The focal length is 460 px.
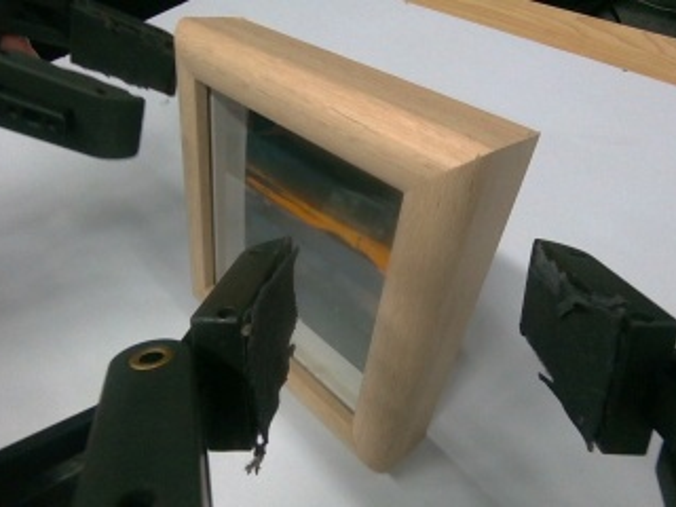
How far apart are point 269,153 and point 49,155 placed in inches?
10.50

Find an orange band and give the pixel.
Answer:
(326, 222)

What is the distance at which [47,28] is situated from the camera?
0.180 metres

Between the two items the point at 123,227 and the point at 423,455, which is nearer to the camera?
the point at 423,455

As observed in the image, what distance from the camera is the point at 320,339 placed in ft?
0.533

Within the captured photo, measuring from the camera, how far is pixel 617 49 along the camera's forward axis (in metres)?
0.349

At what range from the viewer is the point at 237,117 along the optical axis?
5.91 inches

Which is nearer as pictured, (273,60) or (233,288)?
(233,288)

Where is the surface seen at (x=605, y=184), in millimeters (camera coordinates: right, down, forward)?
(143, -37, 236)

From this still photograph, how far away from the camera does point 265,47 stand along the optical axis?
0.134m

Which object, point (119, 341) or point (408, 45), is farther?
point (408, 45)

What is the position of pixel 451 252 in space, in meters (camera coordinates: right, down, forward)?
(0.026, 0.000, 0.105)

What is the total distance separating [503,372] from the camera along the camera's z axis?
0.599 ft

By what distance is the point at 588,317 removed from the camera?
2.89 inches

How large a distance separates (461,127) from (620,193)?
0.178 metres

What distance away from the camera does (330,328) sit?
15.7cm

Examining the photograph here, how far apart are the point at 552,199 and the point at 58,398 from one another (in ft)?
0.840

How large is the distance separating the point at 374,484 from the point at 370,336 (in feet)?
0.206
